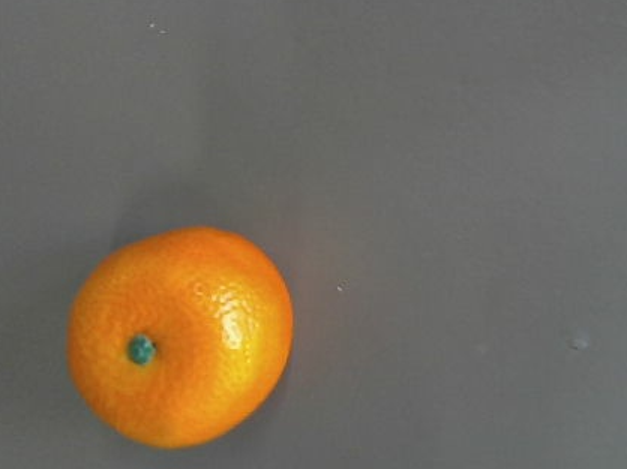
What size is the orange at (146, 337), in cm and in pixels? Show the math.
Physical span ~ 7.2 cm
Endpoints: (68, 337), (291, 337)
Apparent span = 291 - 68 = 223 px
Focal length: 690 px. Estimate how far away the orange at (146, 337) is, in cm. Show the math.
Depth = focal length * physical span / apparent span = 690 * 7.2 / 223 = 22.3 cm
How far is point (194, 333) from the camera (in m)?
0.215
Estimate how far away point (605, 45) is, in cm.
25.3
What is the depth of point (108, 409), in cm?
22.0
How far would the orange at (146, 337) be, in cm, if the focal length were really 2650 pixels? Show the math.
Depth = focal length * physical span / apparent span = 2650 * 7.2 / 223 = 85.6 cm
